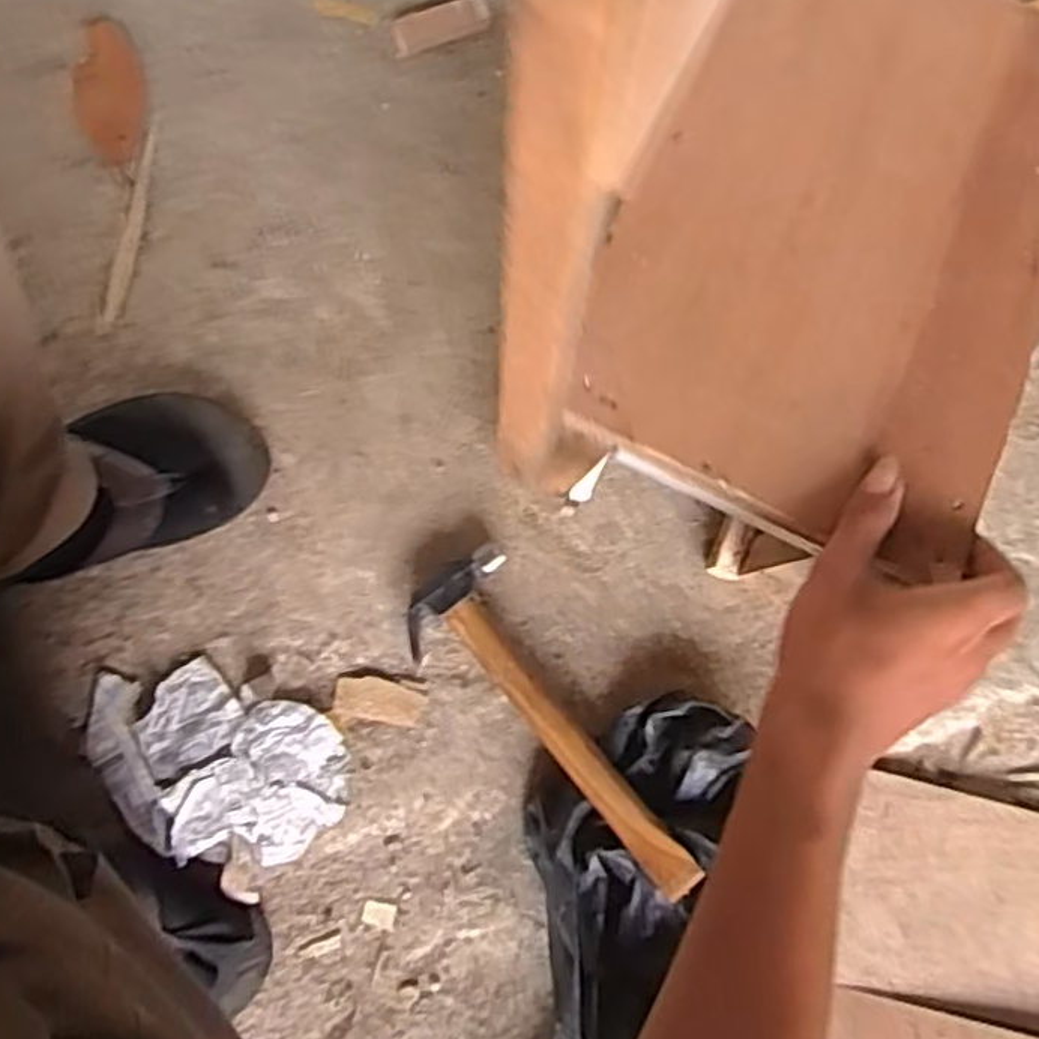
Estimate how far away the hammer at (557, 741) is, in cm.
58.7
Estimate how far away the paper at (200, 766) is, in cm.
59.5
